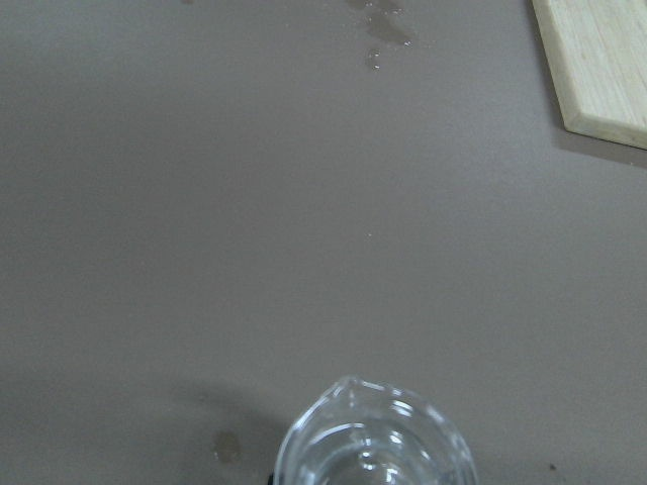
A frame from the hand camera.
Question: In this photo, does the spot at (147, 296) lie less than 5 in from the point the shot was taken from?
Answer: No.

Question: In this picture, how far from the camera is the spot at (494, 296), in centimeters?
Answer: Its depth is about 23.8 cm.

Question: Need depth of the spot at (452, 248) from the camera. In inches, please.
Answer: Maybe 9.9 in.

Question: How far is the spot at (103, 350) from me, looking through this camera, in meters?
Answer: Looks like 0.190 m.

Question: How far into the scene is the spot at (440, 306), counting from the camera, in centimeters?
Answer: Its depth is about 22.9 cm.

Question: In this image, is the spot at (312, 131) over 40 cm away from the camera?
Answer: No.

